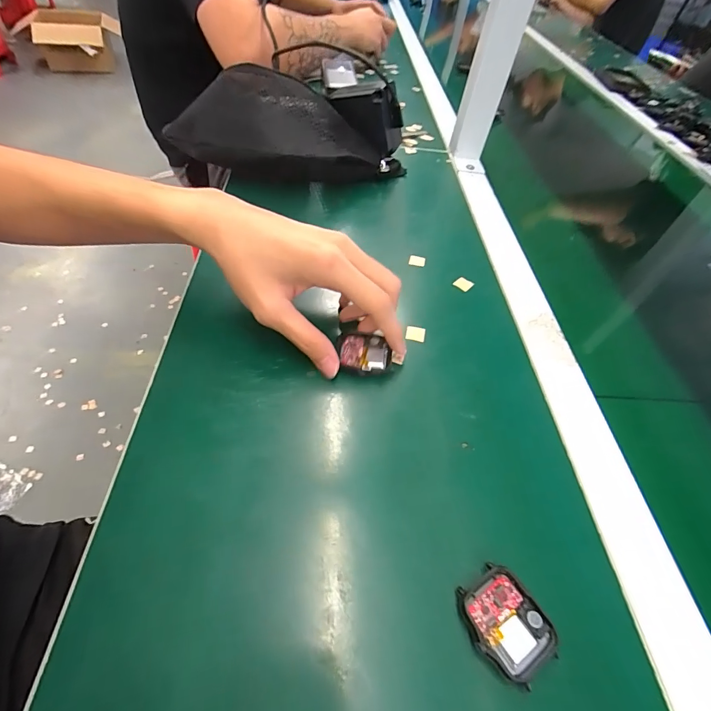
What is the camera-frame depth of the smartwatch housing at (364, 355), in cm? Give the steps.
Opposite edges: (337, 352), (392, 352)
Real span across the view ~ 4.3 cm
Apparent span = 392 - 337 = 55 px
Focal length ~ 380 px
Distance from the camera = focal length * real span / apparent span = 380 * 4.3 / 55 = 29.7 cm
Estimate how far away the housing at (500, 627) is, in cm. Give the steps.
Opposite edges: (458, 587), (532, 678)
Real span across the view ~ 6.1 cm
Apparent span = sqrt((532 - 458)**2 + (678 - 587)**2) = 117 px
Distance from the camera = focal length * real span / apparent span = 380 * 6.1 / 117 = 19.8 cm
